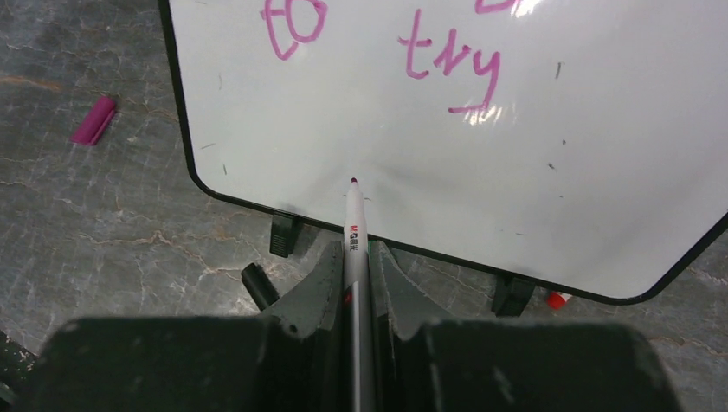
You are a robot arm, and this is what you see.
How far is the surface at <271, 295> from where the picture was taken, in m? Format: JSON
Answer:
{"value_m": 0.253}
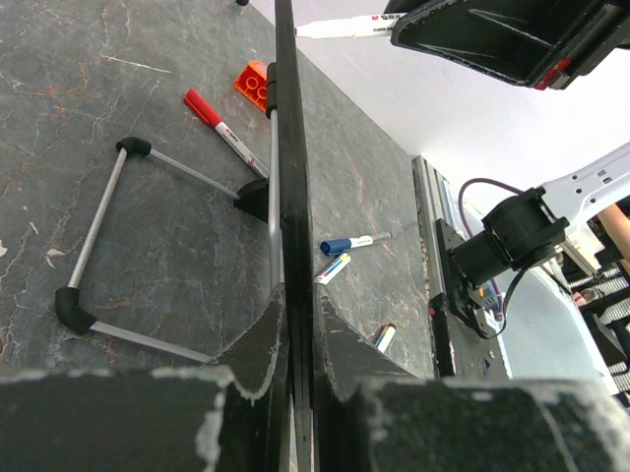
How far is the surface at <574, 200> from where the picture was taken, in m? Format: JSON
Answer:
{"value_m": 0.505}
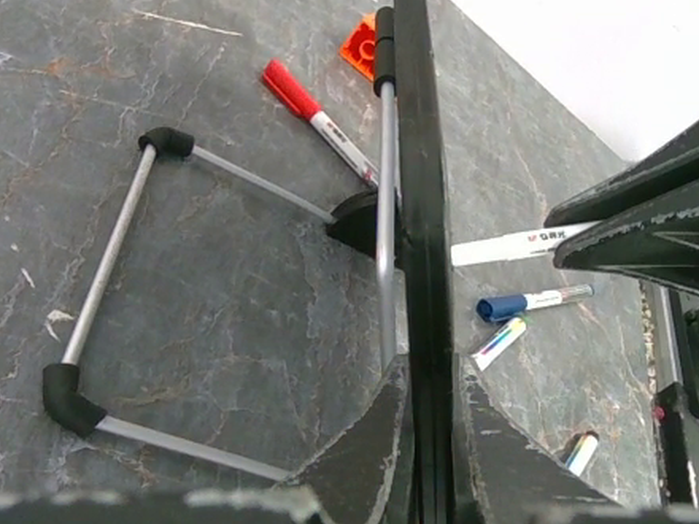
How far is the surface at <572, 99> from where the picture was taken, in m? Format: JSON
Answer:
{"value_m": 0.770}
